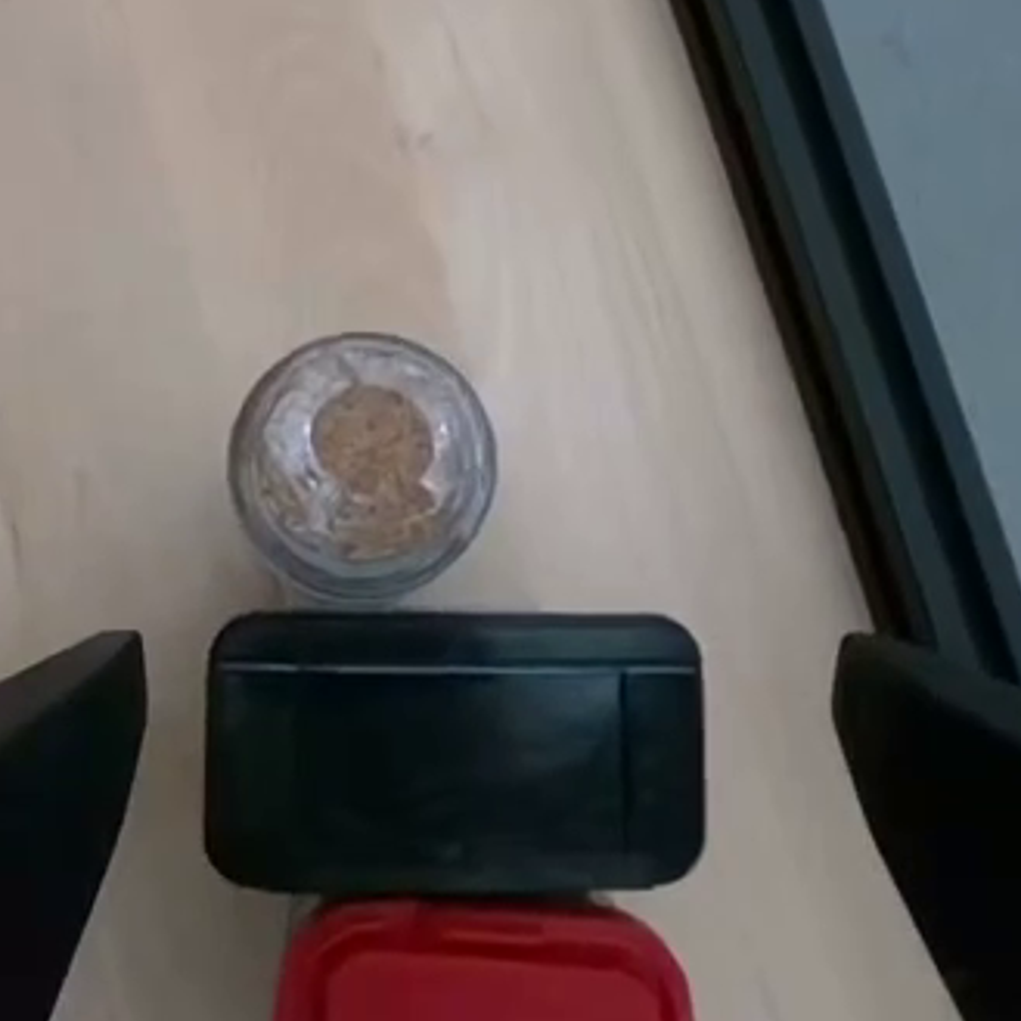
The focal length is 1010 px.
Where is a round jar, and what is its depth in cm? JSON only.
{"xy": [364, 467], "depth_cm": 13.9}
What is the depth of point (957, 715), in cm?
8.6
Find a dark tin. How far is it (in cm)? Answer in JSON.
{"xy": [454, 749], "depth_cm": 11.4}
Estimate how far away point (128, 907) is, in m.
0.19
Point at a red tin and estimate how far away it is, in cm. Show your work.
Location: (479, 979)
Endpoints: (283, 974), (684, 974)
Apparent span = 684 - 283 = 401 px
True span: about 4.6 cm
Depth = focal length * true span / apparent span = 1010 * 4.6 / 401 = 11.6 cm
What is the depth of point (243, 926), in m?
0.19
